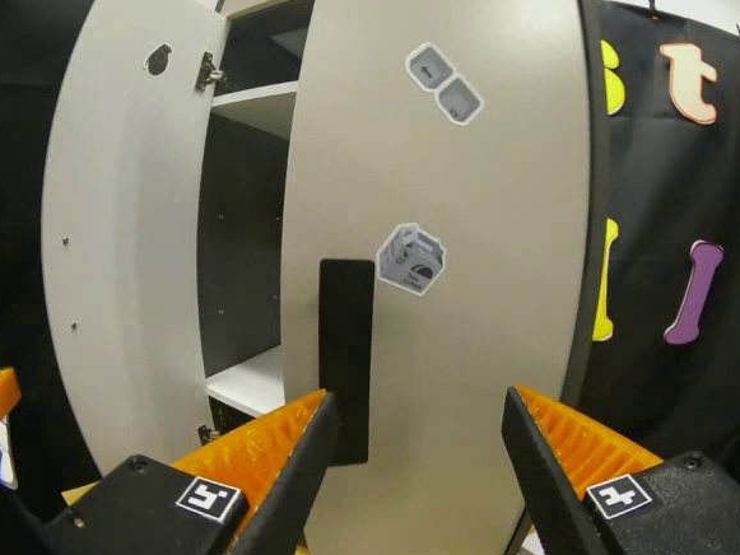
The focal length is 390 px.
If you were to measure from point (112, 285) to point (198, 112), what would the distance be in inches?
11.38

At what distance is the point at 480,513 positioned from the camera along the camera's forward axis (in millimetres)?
347

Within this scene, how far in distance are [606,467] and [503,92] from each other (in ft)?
1.021

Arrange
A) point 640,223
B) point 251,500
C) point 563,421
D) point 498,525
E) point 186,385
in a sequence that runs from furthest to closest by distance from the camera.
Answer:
point 640,223
point 186,385
point 498,525
point 563,421
point 251,500

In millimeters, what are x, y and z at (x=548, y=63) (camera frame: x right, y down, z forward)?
(155, -220, 265)

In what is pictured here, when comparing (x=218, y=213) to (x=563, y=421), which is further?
(x=218, y=213)

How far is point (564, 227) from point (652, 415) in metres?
0.904

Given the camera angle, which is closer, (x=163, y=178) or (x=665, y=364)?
(x=163, y=178)

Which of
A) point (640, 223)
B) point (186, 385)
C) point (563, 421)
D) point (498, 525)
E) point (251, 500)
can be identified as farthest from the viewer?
point (640, 223)

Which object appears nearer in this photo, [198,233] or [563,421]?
[563,421]

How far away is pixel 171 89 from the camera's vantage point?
1.304ft

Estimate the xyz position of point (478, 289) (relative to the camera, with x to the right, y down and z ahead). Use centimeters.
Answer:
(8.7, 1.1, 30.3)

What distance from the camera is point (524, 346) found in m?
0.311

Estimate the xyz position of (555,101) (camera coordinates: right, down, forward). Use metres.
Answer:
(0.159, -0.175, 0.273)

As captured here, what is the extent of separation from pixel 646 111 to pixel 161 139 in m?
1.043

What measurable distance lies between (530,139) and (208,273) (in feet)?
1.518

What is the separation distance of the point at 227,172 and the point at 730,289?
3.851ft

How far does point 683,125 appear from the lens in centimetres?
64.6

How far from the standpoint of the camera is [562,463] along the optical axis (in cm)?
8.9

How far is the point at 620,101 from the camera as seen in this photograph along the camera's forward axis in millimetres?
709

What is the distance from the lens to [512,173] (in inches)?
11.27

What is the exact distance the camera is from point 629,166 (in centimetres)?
73.3

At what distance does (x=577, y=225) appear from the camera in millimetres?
291
